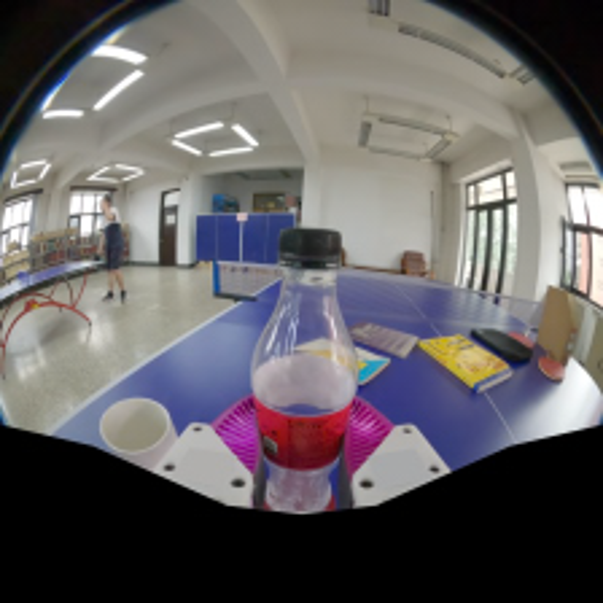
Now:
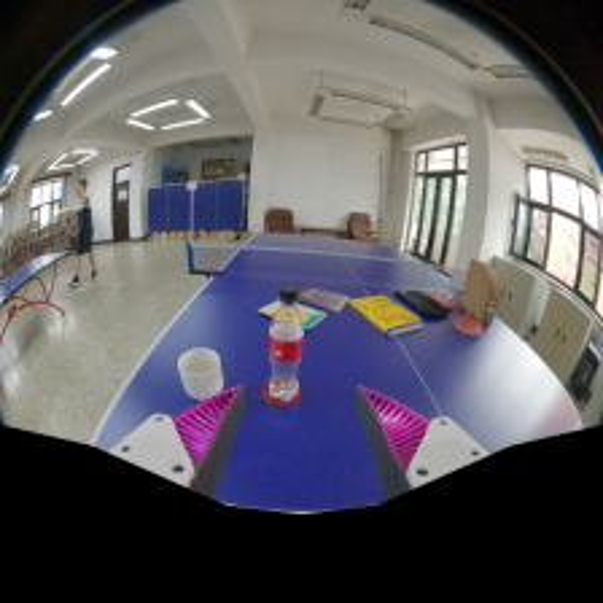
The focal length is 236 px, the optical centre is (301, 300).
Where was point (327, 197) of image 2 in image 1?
[379, 235]
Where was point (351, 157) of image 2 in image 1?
[402, 192]
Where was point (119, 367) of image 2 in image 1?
hidden
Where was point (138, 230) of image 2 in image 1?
[186, 256]
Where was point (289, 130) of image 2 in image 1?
[339, 163]
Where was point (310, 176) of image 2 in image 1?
[363, 212]
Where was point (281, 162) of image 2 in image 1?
[332, 197]
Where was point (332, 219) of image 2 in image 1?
[386, 258]
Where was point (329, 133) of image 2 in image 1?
[380, 166]
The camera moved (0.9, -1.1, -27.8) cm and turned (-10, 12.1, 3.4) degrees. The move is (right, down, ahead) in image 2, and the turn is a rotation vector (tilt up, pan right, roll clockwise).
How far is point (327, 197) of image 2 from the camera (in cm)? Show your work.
Same point in image 1: (379, 235)
Lens distortion: too large to triangulate
Depth by eye: about 592.7 cm
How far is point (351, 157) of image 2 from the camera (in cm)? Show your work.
Same point in image 1: (402, 192)
Lens distortion: too large to triangulate
Depth by eye: about 544.8 cm
